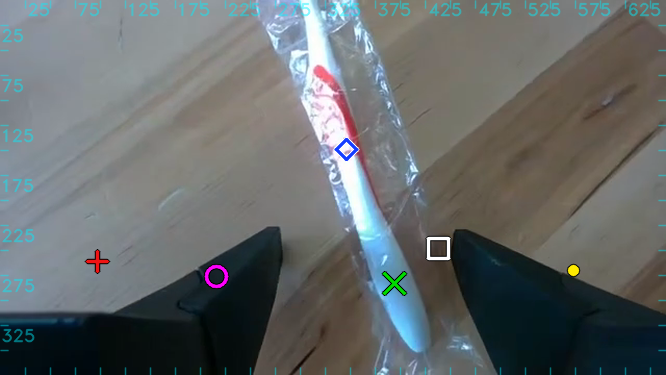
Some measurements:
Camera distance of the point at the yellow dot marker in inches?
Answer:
Around 4.4 inches
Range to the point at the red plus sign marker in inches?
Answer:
Around 4.1 inches
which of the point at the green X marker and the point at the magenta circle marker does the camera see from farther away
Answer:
The point at the green X marker
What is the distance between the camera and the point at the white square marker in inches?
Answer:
Around 4.4 inches
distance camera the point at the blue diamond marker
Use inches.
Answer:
Around 4.3 inches
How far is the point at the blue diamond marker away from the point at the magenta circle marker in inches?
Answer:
Around 2.2 inches
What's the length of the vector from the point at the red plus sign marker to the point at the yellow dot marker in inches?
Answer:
Around 6.1 inches
